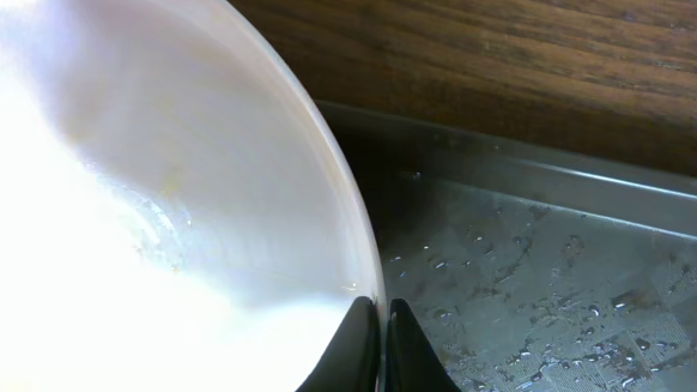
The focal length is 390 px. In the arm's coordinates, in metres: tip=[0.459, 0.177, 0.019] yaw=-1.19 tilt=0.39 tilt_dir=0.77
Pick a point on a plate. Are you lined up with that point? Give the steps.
Plate: at (145, 202)
Spot straight below the gripper: (391, 283)
Gap right in the picture: about -0.082 m
Gap up in the picture: about 0.022 m
Picture right, in the arm's axes = (cos(yaw), sin(yaw)) = (cos(-1.19), sin(-1.19)) = (0.372, -0.928)
Picture up, in the arm's axes = (-sin(yaw), cos(yaw)) = (0.928, 0.372)
Move = gap right * picture right + gap up * picture up = -0.082 * (0.372, -0.928) + 0.022 * (0.928, 0.372) = (-0.010, 0.084) m
Target = tip + move = (0.459, 0.177) + (-0.010, 0.084) = (0.449, 0.261) m
Distance to move = sqrt((-0.010)^2 + 0.084^2) = 0.085 m
Lined up (within 0.02 m)? 0.085 >= 0.02, so no
